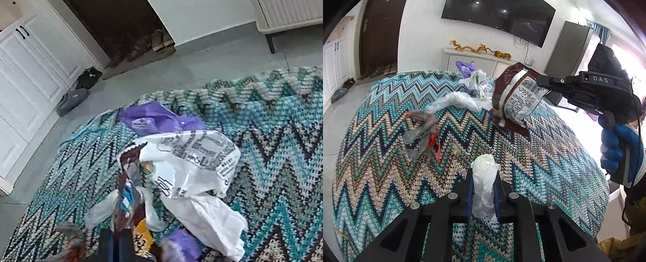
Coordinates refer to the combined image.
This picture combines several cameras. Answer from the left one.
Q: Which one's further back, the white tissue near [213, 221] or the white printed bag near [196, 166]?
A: The white printed bag
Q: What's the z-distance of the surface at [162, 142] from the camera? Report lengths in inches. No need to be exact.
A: 9 inches
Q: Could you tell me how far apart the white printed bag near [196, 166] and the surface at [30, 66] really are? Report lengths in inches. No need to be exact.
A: 86 inches
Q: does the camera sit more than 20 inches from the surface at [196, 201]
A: No
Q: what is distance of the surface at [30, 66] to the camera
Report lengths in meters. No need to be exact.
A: 2.00 meters
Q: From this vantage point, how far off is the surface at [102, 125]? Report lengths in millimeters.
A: 467 millimeters
